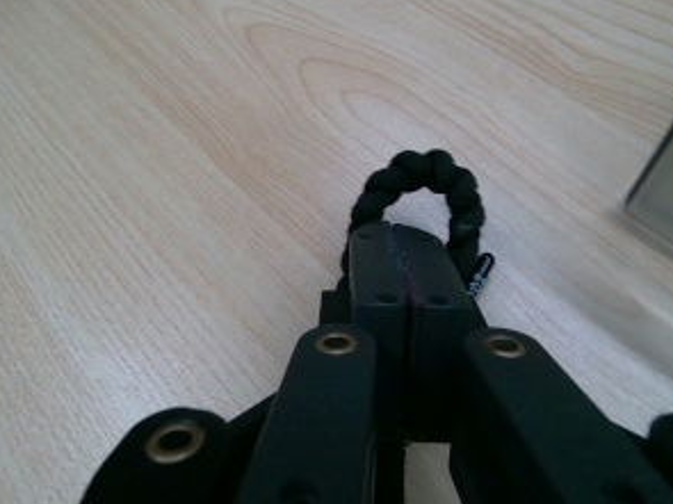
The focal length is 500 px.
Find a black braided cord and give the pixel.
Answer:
[420, 185]

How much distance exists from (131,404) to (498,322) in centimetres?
8.6

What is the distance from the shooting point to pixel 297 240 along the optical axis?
13.0cm

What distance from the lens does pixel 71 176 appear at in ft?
0.492

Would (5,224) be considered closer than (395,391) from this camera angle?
No

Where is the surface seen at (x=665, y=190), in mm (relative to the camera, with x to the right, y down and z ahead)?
(86, -16, 126)

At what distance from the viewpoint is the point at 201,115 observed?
15.7 centimetres

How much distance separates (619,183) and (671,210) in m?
0.014

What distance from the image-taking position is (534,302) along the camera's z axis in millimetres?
115

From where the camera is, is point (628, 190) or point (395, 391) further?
point (628, 190)

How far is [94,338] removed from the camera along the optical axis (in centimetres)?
12.2

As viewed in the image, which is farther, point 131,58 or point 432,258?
point 131,58

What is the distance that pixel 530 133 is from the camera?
0.460 ft

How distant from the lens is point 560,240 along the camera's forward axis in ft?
0.402

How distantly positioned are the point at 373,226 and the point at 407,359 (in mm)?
32

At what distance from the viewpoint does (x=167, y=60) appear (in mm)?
172

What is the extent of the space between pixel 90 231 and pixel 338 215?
69mm

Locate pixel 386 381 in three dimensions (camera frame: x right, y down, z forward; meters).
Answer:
(0.008, 0.021, 0.079)
